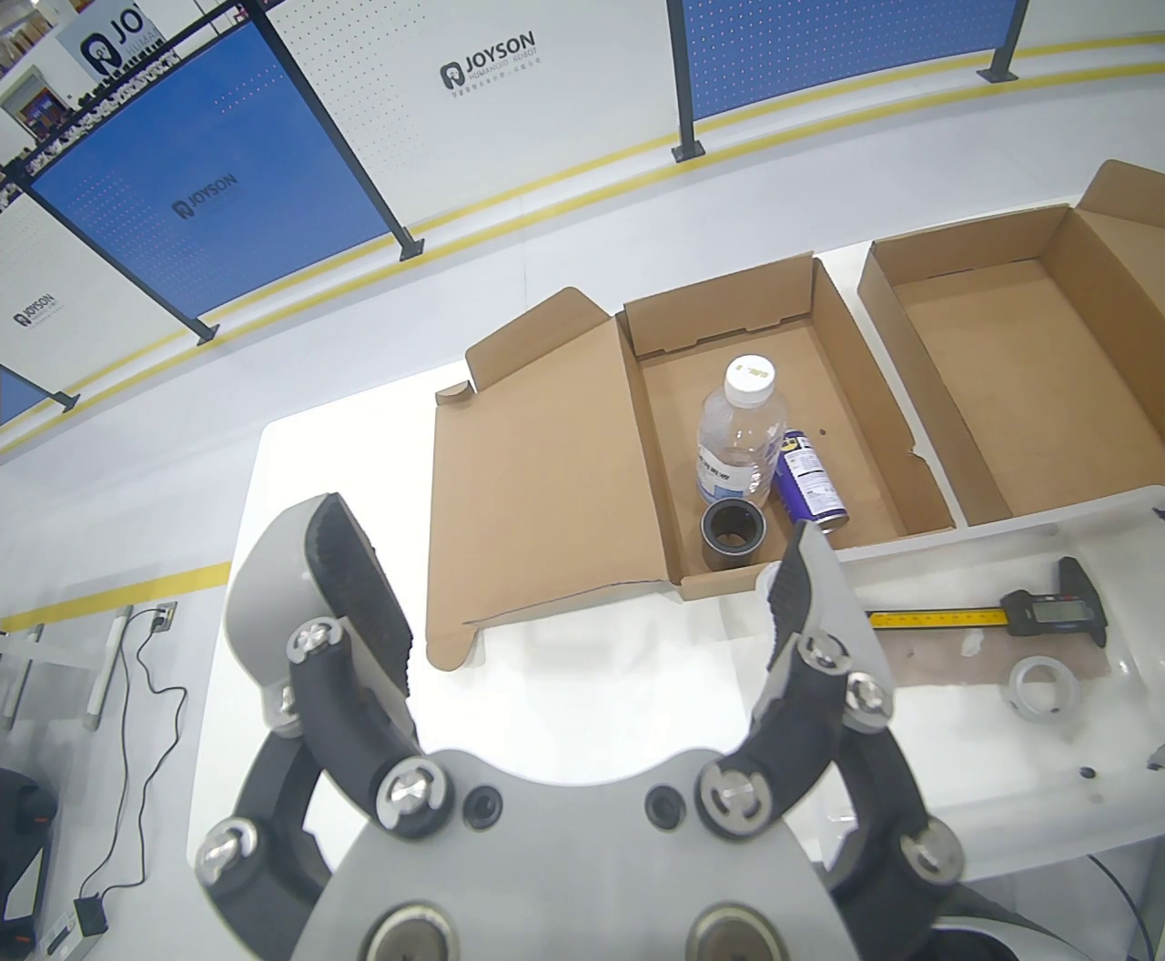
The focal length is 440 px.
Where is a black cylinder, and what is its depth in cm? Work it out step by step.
Pixel: (733, 537)
Edge pixels: (727, 497), (741, 562)
Size in pixels = √((741 - 727)² + (562 - 497)²) = 66 px
Actual size ≈ 5.4 cm
Depth = focal length · actual size / size in pixels = 440 · 5.4 / 66 = 36.0 cm
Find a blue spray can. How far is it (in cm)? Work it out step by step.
Pixel: (810, 479)
Edge pixels: (780, 497), (826, 472)
Size in pixels = √((826 - 780)² + (497 - 472)²) = 52 px
Actual size ≈ 4.4 cm
Depth = focal length · actual size / size in pixels = 440 · 4.4 / 52 = 37.2 cm
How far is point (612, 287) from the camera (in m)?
1.777
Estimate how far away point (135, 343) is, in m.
2.729
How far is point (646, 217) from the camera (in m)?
1.897
